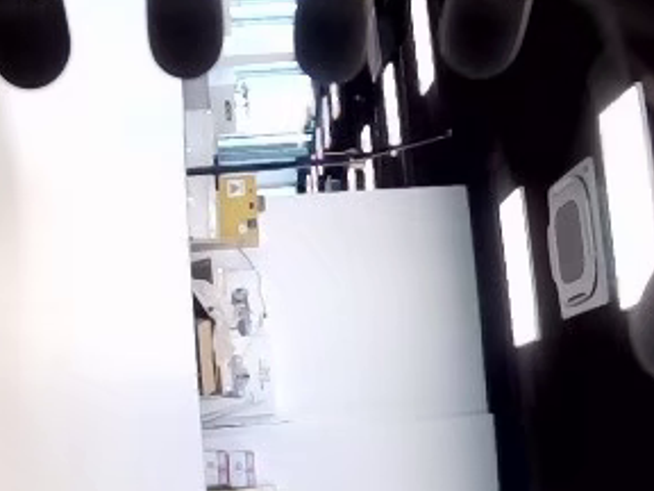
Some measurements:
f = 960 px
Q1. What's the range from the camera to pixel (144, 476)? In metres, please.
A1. 0.320m

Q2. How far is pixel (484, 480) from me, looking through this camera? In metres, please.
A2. 4.301m

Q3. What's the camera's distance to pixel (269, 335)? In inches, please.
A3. 168.8in

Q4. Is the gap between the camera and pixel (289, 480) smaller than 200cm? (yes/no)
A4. no

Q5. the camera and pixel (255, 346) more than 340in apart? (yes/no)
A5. no

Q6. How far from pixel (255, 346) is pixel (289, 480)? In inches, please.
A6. 25.3in

